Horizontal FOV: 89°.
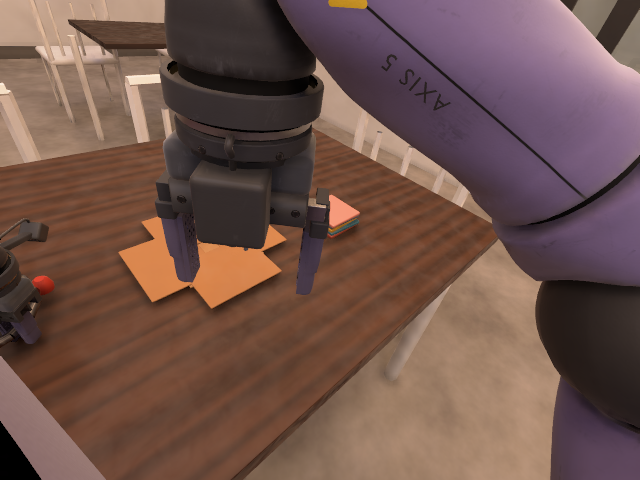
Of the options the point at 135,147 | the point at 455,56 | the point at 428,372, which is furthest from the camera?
the point at 428,372

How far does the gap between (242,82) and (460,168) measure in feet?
0.280

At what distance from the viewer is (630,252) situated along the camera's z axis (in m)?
0.100

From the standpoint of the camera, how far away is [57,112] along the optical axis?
8.770 feet

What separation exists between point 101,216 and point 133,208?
0.196 feet

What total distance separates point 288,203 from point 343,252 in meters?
0.516

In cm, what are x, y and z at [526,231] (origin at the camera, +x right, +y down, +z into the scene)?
(7.8, -0.3, 12.3)

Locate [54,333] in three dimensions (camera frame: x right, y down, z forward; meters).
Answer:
(-0.372, 0.131, 0.453)

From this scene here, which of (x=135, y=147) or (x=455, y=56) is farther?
(x=135, y=147)

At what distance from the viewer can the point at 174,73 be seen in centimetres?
14.2

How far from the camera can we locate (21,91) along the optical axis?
9.509 ft

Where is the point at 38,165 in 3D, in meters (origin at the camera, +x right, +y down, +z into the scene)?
(-0.662, -0.175, 0.761)

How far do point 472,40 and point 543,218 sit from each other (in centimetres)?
6.3

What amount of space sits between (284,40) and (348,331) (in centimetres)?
46.7

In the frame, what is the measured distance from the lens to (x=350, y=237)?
0.715 metres

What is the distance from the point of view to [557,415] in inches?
5.85

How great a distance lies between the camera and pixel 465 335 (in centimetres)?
148.4

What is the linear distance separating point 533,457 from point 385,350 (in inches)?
23.47

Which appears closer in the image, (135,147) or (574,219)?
(574,219)

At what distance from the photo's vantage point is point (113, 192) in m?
0.721

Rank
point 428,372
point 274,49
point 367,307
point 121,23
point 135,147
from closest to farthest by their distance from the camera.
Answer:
point 274,49 → point 367,307 → point 135,147 → point 428,372 → point 121,23

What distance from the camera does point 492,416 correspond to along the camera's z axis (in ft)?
3.968

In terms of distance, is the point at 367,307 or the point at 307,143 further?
the point at 367,307
